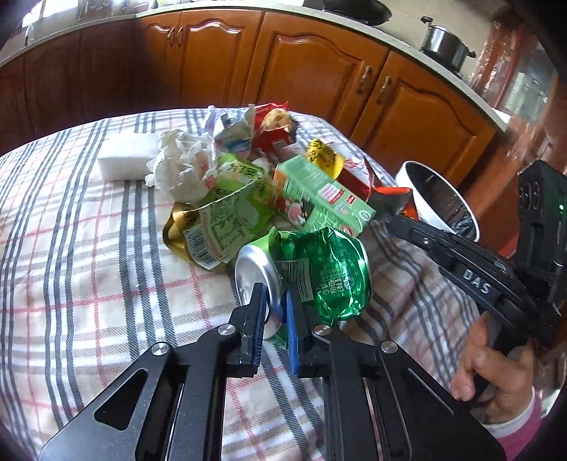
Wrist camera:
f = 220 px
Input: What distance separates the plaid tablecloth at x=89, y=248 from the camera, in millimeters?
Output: About 128 millimeters.
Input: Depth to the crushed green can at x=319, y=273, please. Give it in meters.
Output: About 0.126 meters.
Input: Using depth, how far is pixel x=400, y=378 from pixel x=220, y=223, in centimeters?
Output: About 14.1 centimeters.
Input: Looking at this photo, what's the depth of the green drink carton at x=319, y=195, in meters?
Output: About 0.162 meters.
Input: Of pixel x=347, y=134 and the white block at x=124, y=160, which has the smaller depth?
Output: The white block at x=124, y=160.
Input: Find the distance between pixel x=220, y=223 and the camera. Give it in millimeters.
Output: About 154 millimeters.
